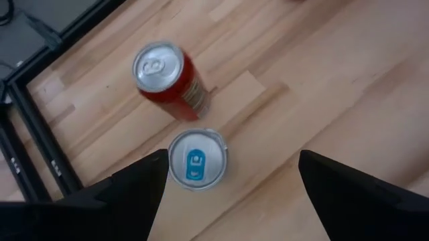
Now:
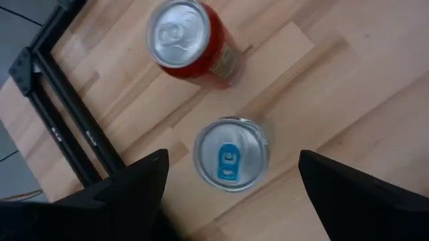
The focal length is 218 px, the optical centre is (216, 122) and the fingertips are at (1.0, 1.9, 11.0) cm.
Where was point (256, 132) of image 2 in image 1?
[218, 140]
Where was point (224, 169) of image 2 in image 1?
[191, 170]
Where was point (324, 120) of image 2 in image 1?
[275, 148]
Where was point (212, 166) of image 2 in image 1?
[181, 168]
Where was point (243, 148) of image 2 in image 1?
[208, 153]
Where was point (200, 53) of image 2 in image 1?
[174, 81]
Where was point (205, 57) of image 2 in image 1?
[179, 84]
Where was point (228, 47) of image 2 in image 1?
[198, 82]
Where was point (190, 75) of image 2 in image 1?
[165, 101]
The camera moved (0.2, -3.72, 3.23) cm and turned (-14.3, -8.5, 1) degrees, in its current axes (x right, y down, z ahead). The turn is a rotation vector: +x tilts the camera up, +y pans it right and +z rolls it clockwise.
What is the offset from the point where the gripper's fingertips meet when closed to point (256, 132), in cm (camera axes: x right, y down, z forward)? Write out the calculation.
Match in image 1: (218, 140)
Lens distortion: small
Corrected for the turn = (218, 140) rotated by (14.3, 8.5, -1) degrees = (251, 85)
Disparity in y = 85 - 132 = -47 px
Pixels from centre = 85 - 122 = -37 px
Depth = (focal length * move down - pixels from centre * move ahead) / disparity = (218 * (-3.72) - (-37) * 3.23) / (-47) = (-810.96 - (-119.51)) / (-47) = -691.45 / (-47) = 14.7 cm
Right of the camera = (x - centre x) * depth / focal length = (256 - 216) * 14.7 / 218 = 2.7 cm
Down from the camera = (y - centre y) * depth / focal length = (132 - 122) * 14.7 / 218 = 0.7 cm
Offset = (right, down, depth) - fingertips = (2.7, 0.7, 14.7) - (1.0, 1.9, 11.0) = (1.7, -1.2, 3.7) cm
Would the fingertips close on that exact spot? no
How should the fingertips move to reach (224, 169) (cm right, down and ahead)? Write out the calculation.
Match in image 1: (191, 170)
Lens distortion: small
Corrected for the turn = (191, 170) rotated by (14.3, 8.5, -1) degrees = (224, 115)
Disparity in y = 115 - 169 = -54 px
Pixels from centre = 115 - 122 = -7 px
Depth = (focal length * move down - pixels from centre * move ahead) / disparity = (218 * (-3.72) - (-7) * 3.23) / (-54) = (-810.96 - (-22.61)) / (-54) = -788.35 / (-54) = 14.6 cm
Right of the camera = (x - centre x) * depth / focal length = (224 - 216) * 14.6 / 218 = 0.5 cm
Down from the camera = (y - centre y) * depth / focal length = (169 - 122) * 14.6 / 218 = 3.1 cm
Offset = (right, down, depth) - fingertips = (0.5, 3.1, 14.6) - (1.0, 1.9, 11.0) = (-0.5, 1.2, 3.6) cm
Would the fingertips close on that exact spot? no
